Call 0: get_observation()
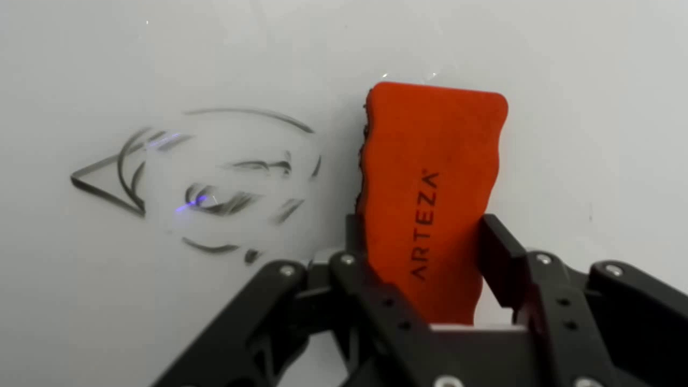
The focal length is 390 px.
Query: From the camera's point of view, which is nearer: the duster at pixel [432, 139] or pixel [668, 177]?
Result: the duster at pixel [432, 139]
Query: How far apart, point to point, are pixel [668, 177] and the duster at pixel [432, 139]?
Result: roughly 15.2 cm
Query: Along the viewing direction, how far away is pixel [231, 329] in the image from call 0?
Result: roughly 9.2 cm
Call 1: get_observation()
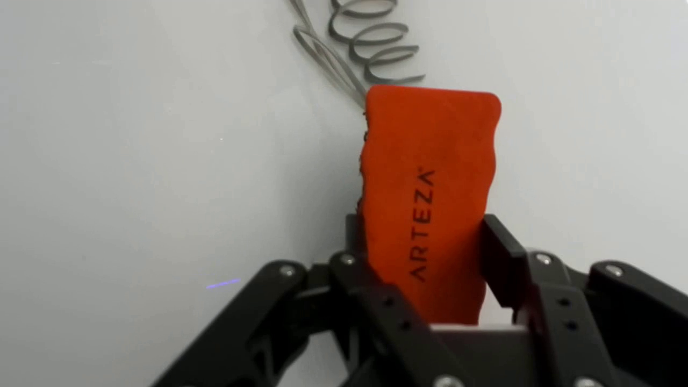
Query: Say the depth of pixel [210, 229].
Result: roughly 22.4 cm
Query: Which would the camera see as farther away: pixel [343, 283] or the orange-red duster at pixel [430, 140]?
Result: the orange-red duster at pixel [430, 140]
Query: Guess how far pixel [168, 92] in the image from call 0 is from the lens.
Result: roughly 20.0 cm
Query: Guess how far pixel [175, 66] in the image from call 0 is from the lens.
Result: roughly 19.8 cm
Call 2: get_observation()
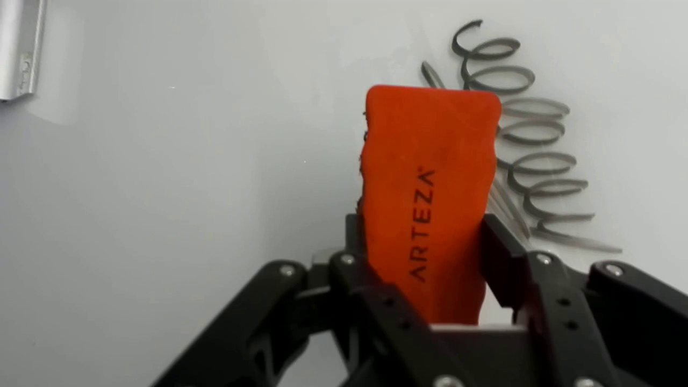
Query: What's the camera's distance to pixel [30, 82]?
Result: roughly 38.7 cm
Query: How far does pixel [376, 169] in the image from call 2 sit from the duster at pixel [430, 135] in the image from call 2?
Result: roughly 2.5 cm
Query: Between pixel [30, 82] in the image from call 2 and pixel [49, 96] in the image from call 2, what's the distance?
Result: roughly 2.1 cm
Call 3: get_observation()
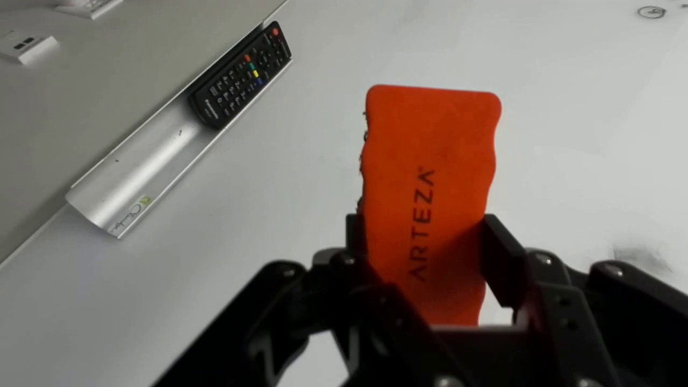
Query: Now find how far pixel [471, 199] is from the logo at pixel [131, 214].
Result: roughly 35.8 cm
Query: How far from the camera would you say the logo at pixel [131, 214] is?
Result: roughly 39.6 cm
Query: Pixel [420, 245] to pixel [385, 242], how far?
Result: roughly 1.4 cm
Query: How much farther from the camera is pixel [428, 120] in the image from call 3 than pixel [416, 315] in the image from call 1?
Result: 5.9 cm
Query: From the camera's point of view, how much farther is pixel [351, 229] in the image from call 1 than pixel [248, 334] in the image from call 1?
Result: roughly 5.8 cm
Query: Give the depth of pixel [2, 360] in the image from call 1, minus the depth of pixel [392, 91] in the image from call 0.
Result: 7.6 cm
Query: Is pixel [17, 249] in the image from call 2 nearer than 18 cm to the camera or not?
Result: nope
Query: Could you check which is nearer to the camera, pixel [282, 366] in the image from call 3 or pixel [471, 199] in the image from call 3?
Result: pixel [282, 366] in the image from call 3
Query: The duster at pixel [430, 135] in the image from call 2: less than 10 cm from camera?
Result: nope
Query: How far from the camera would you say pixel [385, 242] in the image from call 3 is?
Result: roughly 15.9 cm
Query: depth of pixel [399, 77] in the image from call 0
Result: roughly 19.9 cm
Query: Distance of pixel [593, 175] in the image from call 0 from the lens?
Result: roughly 20.9 cm
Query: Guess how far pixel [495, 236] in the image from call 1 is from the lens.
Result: roughly 14.4 cm
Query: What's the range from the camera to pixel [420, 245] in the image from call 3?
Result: roughly 15.9 cm
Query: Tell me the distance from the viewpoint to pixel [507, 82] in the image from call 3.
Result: roughly 51.0 cm
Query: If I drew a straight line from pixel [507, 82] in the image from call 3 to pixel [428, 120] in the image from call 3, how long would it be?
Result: roughly 41.7 cm
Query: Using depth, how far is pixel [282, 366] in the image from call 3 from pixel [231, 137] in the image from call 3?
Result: roughly 40.4 cm
